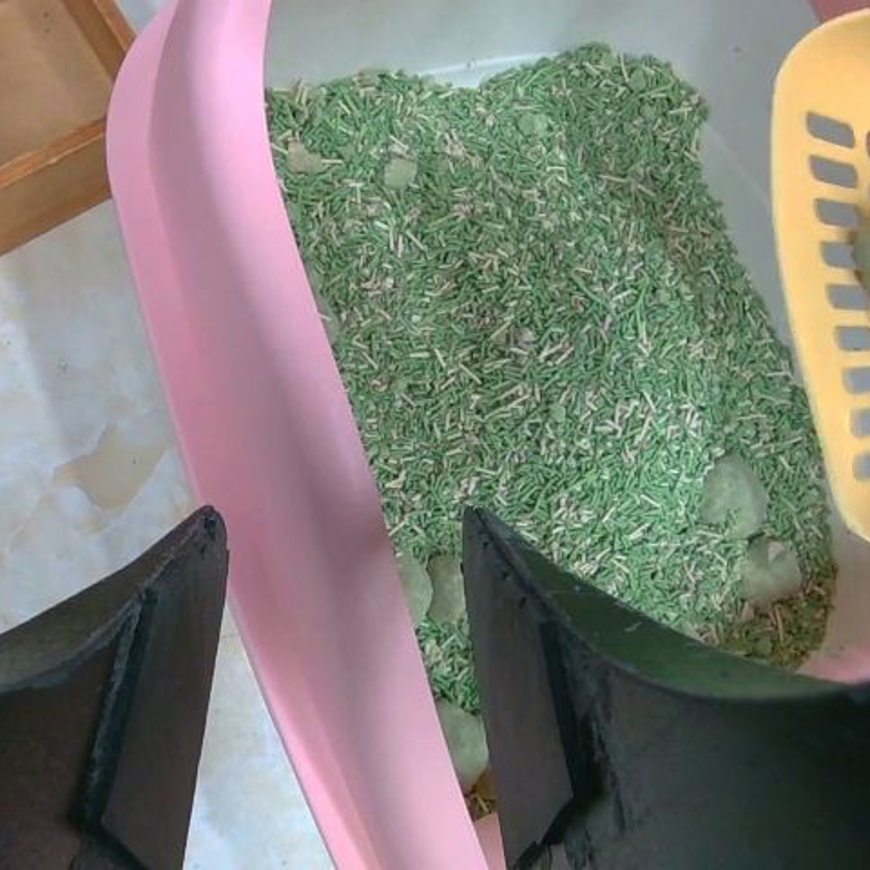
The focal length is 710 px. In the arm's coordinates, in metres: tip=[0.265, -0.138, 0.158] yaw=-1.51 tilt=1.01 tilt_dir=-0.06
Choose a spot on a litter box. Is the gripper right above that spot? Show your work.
Litter box: at (269, 443)
Going straight down, the gripper lands at: (344, 527)
Gap right in the image ≈ -0.015 m
Gap up in the image ≈ 0.018 m
Image right, in the arm's axes = (cos(yaw), sin(yaw)) = (cos(-1.51), sin(-1.51)) = (0.061, -0.998)
Image up, in the arm's axes = (-sin(yaw), cos(yaw)) = (0.998, 0.061)
Move = gap right × image right + gap up × image up = -0.015 × (0.061, -0.998) + 0.018 × (0.998, 0.061) = (0.017, 0.016) m
Target = tip + move = (0.265, -0.138) + (0.017, 0.016) = (0.282, -0.122) m
Length of the move = √(0.017² + 0.016²) = 0.023 m
Lined up (within 0.02 m)? 0.023 ≥ 0.02, so no
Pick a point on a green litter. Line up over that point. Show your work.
Green litter: at (555, 348)
Going straight down, the gripper lands at: (344, 527)
Gap right in the image ≈ 0.102 m
Gap up in the image ≈ 0.069 m
Image right, in the arm's axes = (cos(yaw), sin(yaw)) = (cos(-1.51), sin(-1.51)) = (0.061, -0.998)
Image up, in the arm's axes = (-sin(yaw), cos(yaw)) = (0.998, 0.061)
Move = gap right × image right + gap up × image up = 0.102 × (0.061, -0.998) + 0.069 × (0.998, 0.061) = (0.075, -0.098) m
Target = tip + move = (0.265, -0.138) + (0.075, -0.098) = (0.340, -0.236) m
Length of the move = √(0.075² + (-0.098)²) = 0.123 m
Lined up to begin with (within 0.02 m)? 0.123 ≥ 0.02, so no
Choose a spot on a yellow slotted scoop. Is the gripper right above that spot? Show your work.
Yellow slotted scoop: at (841, 127)
Going straight down, the gripper lands at: (344, 527)
Gap right in the image ≈ 0.094 m
Gap up in the image ≈ 0.077 m
Image right, in the arm's axes = (cos(yaw), sin(yaw)) = (cos(-1.51), sin(-1.51)) = (0.061, -0.998)
Image up, in the arm's axes = (-sin(yaw), cos(yaw)) = (0.998, 0.061)
Move = gap right × image right + gap up × image up = 0.094 × (0.061, -0.998) + 0.077 × (0.998, 0.061) = (0.083, -0.089) m
Target = tip + move = (0.265, -0.138) + (0.083, -0.089) = (0.348, -0.227) m
Length of the move = √(0.083² + (-0.089)²) = 0.122 m
Lined up (within 0.02 m)? 0.122 ≥ 0.02, so no
